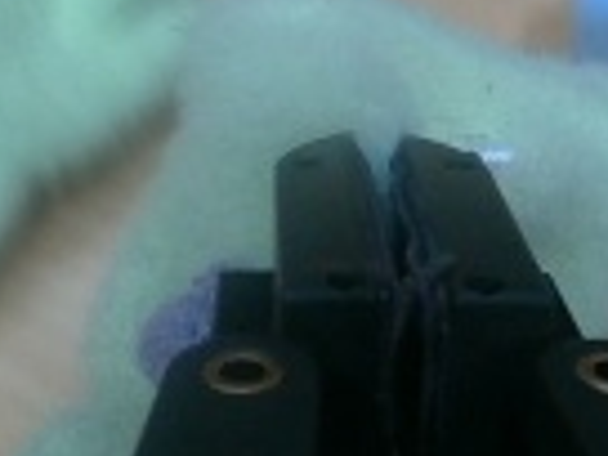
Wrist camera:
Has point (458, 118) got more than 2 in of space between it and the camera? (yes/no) Yes
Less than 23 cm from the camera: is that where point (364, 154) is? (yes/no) Yes
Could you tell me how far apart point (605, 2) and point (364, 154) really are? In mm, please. 140 mm
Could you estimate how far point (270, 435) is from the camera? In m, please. 0.064 m
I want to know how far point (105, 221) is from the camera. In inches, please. 7.6 in
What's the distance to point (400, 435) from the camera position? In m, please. 0.081 m
